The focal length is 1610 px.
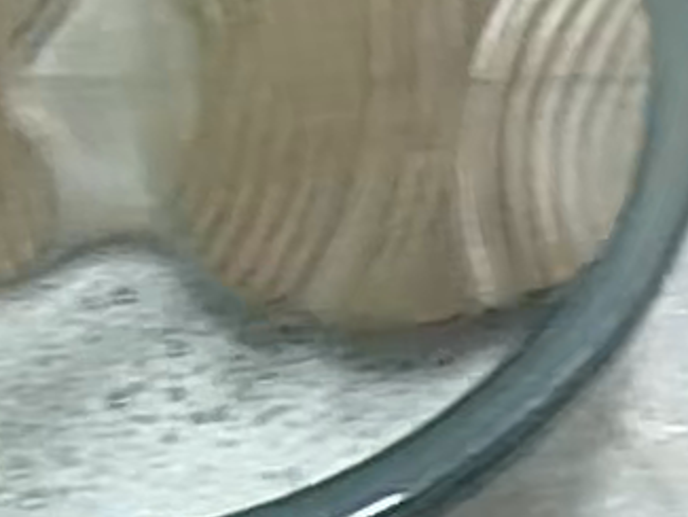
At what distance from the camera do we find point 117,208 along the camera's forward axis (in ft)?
1.286

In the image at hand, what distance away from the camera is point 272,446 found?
375mm

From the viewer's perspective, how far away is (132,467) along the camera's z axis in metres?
0.373

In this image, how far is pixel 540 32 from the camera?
0.366 metres

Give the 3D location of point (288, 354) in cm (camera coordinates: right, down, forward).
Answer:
(-1.3, 2.3, 38.9)

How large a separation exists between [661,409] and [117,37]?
0.656ft

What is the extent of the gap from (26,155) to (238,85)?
0.186ft

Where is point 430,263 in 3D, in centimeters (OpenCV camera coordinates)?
(2.0, 0.1, 36.6)

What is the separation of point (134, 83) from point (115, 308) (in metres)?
0.055

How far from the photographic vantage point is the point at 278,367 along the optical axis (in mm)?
387

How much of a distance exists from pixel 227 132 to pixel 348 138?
0.094ft

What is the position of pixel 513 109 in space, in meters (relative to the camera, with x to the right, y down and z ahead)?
(0.039, -0.034, 0.365)

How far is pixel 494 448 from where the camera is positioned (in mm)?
356

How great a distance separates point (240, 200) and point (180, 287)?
40 millimetres

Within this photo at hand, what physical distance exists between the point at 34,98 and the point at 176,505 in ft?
0.340

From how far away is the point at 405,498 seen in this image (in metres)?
0.348

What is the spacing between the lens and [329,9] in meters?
0.365

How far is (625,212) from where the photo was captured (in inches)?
14.95
